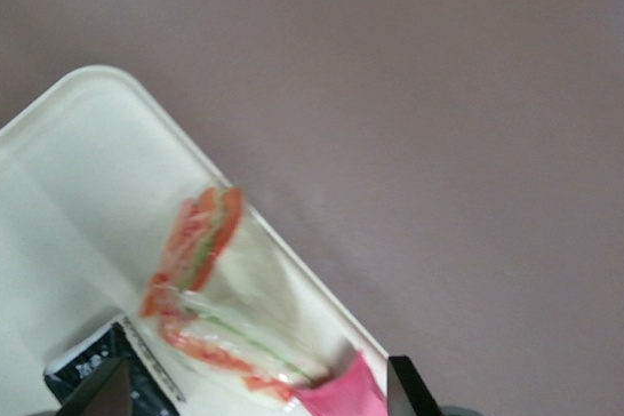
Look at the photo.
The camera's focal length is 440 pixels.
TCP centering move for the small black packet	Left 3 inches and down 3 inches
